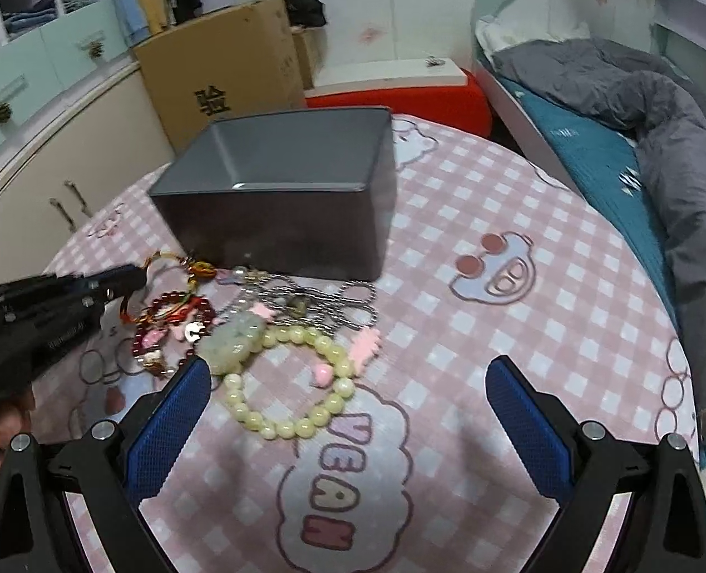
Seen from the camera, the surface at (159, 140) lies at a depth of 96.9 cm.
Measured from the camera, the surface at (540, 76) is 92.0 cm away.
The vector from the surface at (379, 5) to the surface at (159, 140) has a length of 112.1 cm.
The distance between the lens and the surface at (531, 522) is 11.1 cm.
